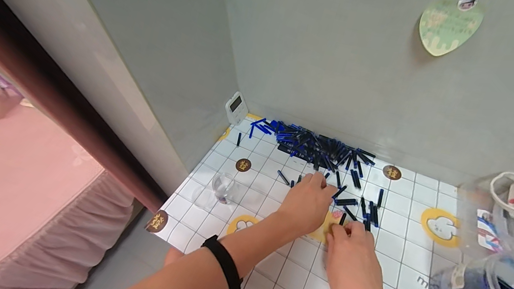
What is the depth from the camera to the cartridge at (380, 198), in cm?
49.9
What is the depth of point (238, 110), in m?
0.639
